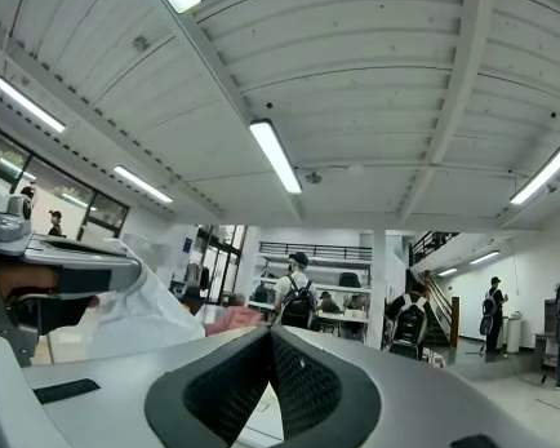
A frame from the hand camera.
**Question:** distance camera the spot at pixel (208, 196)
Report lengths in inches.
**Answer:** 151.0 inches.

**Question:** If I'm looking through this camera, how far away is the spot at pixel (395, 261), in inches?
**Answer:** 190.2 inches.

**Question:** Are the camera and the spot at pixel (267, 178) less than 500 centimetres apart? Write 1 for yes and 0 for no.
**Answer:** 1

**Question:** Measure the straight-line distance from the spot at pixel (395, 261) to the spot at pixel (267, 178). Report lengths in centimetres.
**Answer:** 417.5 centimetres.

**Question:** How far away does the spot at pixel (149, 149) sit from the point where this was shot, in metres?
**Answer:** 2.515 metres.

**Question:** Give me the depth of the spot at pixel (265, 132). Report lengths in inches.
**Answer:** 62.9 inches.

